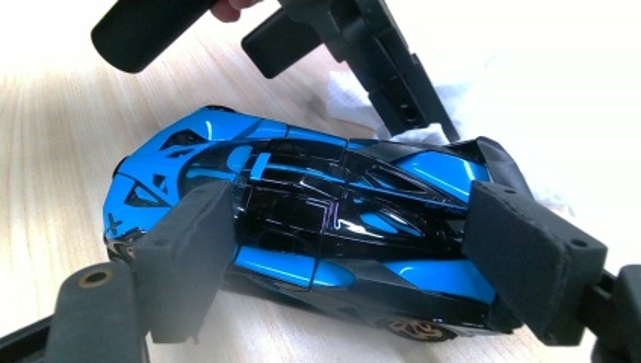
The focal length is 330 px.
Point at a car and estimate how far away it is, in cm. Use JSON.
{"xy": [349, 206], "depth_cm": 10.1}
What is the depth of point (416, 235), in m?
0.101
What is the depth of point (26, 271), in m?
0.120
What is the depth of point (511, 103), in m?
0.186
